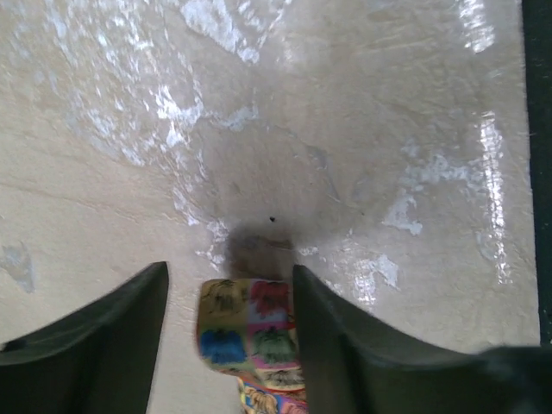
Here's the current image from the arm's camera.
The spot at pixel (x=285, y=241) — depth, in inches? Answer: It's 6.7 inches away.
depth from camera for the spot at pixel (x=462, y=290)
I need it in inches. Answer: Roughly 6.6 inches.
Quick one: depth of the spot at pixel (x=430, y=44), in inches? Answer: About 5.1 inches from the camera.
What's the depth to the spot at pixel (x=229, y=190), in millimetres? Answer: 162 millimetres.
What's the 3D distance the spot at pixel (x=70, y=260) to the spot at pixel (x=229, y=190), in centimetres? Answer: Looks like 10.1 centimetres.
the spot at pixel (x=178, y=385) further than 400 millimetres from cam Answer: no
